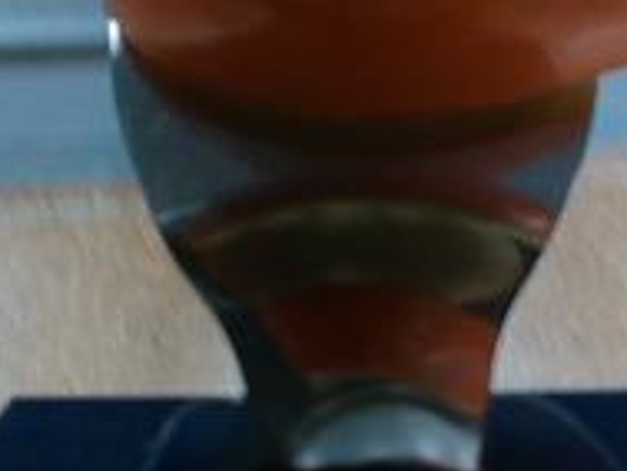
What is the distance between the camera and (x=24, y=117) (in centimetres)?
19.8

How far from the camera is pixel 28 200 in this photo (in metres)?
0.266

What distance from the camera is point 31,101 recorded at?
0.649ft

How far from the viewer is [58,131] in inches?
7.88

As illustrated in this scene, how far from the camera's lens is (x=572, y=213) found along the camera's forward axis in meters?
0.285

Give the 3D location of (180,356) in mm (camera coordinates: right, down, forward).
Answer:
(-36, 33, 270)

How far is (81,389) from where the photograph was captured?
267mm

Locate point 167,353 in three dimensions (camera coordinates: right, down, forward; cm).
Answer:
(-3.9, 3.2, 27.0)

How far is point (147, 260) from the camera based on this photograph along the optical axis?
0.270 metres

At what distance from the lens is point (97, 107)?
0.200 m

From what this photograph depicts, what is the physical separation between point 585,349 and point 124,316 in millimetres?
128

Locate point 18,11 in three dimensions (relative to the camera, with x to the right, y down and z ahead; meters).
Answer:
(-0.054, -0.041, 0.185)

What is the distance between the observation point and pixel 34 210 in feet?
0.874
